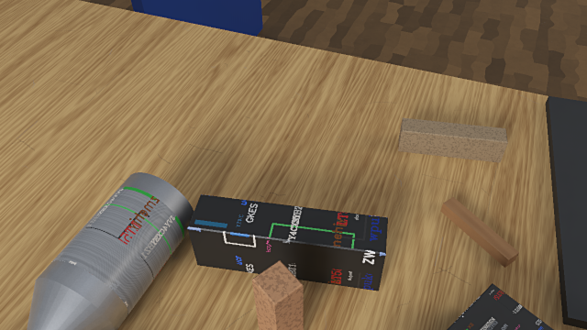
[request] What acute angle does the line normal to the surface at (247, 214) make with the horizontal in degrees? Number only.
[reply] 90
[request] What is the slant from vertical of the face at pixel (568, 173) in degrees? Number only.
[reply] 90
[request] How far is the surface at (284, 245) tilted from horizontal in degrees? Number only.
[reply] 88
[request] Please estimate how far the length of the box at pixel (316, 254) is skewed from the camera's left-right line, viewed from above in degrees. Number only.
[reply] 10
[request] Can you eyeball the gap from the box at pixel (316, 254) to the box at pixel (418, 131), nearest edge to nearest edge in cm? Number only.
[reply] 11.3
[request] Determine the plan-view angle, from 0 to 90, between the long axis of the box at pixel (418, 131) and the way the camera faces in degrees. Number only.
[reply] 78
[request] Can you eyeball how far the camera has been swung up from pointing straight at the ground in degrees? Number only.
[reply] 44
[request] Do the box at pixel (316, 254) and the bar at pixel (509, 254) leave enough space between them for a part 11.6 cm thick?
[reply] nope
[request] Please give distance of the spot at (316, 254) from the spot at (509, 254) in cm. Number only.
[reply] 14.3
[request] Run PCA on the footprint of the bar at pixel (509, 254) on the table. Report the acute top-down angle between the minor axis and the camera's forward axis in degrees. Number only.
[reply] 56
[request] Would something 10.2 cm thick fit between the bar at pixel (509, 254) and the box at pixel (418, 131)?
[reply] nope
